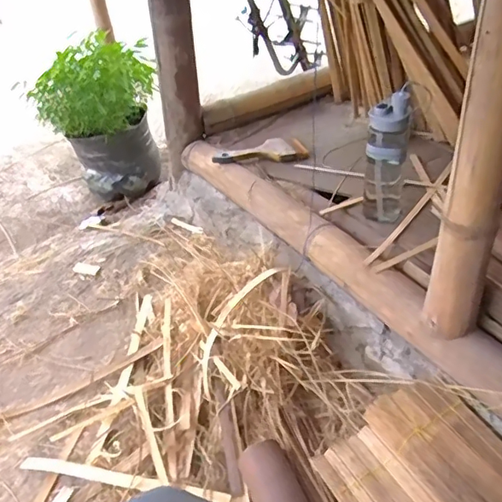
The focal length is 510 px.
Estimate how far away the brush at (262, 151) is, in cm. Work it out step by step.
Opposite edges: (212, 157), (309, 154)
Real span across the line of sight ≈ 22.9 cm
Span in the image = √((309 - 212)² + (157 - 154)²) = 97 px
Depth = focal length · real span / span in the image = 510 · 22.9 / 97 = 120.4 cm
